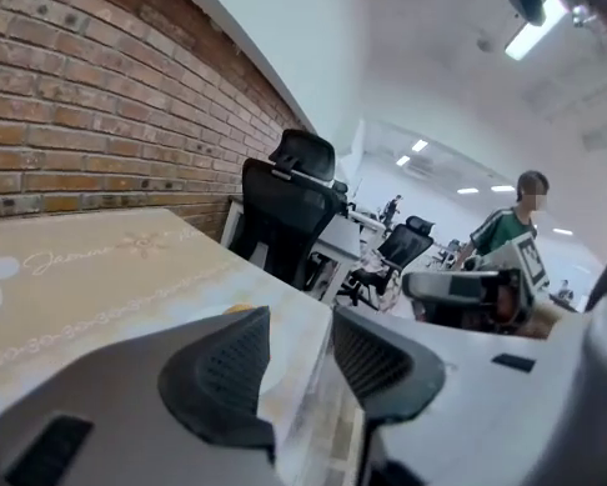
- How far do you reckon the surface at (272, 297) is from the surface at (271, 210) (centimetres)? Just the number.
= 55.1
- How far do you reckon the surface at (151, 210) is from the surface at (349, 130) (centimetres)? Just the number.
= 247.6
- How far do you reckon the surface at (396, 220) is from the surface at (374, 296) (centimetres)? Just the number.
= 391.7
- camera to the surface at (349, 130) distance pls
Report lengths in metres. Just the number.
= 2.209
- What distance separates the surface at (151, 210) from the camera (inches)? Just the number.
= 19.4
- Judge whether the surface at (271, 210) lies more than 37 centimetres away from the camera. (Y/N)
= Y
